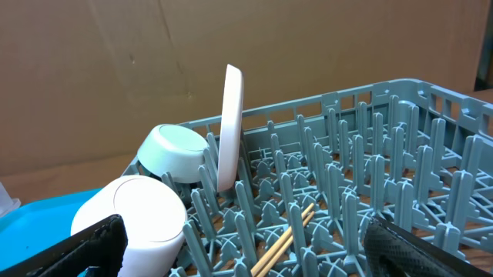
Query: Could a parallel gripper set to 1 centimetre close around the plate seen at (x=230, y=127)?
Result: No
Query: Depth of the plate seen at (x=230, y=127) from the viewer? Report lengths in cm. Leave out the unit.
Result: 29.2
